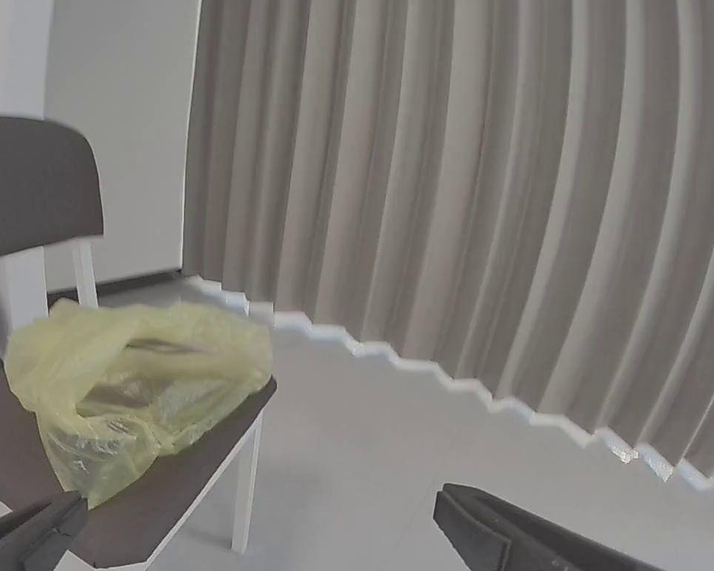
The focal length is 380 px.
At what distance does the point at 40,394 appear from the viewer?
278 millimetres

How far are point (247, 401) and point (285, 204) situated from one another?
1485 mm

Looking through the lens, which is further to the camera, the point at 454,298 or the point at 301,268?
the point at 301,268

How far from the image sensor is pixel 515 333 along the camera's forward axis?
1467 millimetres

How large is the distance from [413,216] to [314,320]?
68.1 centimetres

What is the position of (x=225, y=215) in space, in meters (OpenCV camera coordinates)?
(-0.725, -0.407, 2.060)

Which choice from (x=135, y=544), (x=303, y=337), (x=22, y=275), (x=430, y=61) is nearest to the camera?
(x=135, y=544)

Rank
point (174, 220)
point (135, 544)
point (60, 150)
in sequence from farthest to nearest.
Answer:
point (174, 220), point (60, 150), point (135, 544)

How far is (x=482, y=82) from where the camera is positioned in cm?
143.5

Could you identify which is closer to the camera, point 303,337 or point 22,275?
point 22,275

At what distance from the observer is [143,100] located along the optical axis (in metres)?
1.718

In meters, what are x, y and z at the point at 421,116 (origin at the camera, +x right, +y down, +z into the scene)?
(0.285, -0.688, 1.546)

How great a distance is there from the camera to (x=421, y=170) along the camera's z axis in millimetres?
1598

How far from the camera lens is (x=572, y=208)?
4.405 feet

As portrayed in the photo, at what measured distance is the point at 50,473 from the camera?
0.271 m

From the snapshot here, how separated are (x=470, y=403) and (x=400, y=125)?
3.707 feet

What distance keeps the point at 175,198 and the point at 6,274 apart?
1.408m

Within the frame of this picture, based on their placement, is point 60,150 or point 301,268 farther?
point 301,268

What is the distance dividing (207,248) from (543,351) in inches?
71.57

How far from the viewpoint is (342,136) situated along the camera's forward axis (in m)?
1.656

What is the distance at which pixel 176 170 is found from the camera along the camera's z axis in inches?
80.08

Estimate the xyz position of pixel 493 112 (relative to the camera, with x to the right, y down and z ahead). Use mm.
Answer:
(543, -650, 1421)

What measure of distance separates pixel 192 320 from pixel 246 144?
169.8cm
